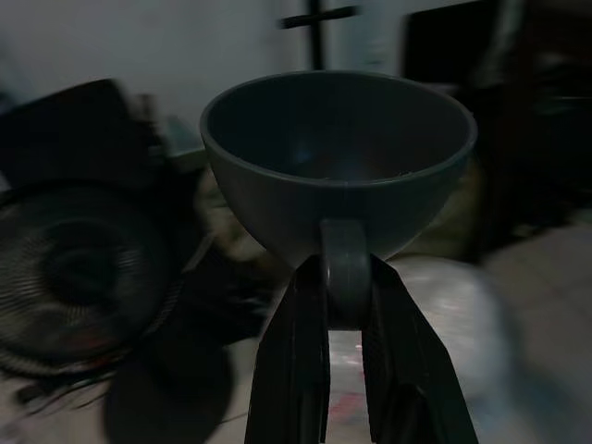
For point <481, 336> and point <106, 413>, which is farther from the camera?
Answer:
point <106, 413>
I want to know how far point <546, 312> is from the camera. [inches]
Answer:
36.5 inches
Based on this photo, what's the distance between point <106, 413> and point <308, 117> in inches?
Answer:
37.1 inches
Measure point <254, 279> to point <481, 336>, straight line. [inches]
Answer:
20.3 inches
